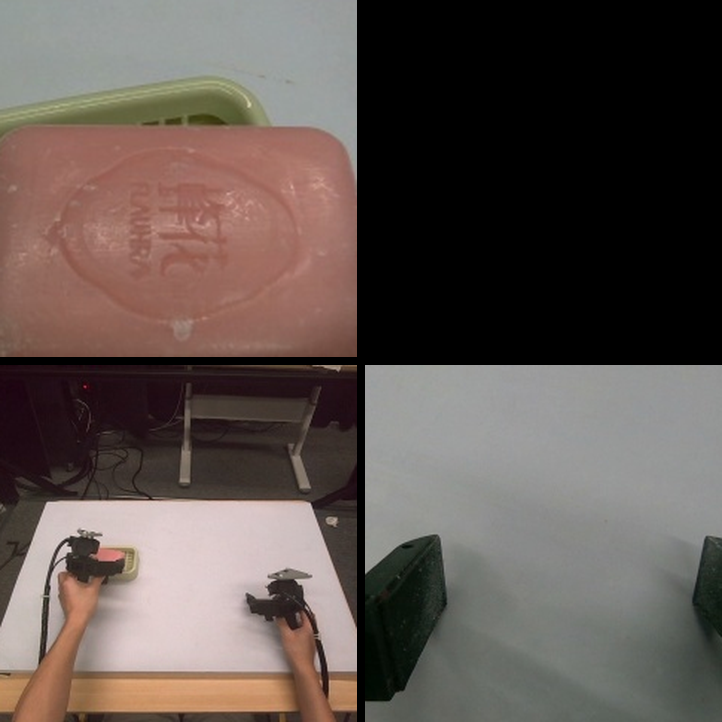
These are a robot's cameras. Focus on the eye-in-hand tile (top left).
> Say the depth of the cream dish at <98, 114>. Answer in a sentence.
It's 6.0 inches away.
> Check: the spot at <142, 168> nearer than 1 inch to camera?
no
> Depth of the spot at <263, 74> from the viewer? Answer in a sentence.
I'd estimate 8.6 inches.
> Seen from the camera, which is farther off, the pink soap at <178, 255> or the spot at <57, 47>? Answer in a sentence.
The spot at <57, 47> is the more distant one.
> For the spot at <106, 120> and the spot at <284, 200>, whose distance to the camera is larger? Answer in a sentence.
The spot at <106, 120> is the more distant one.
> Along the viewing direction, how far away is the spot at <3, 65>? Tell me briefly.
Maybe 7.4 inches.
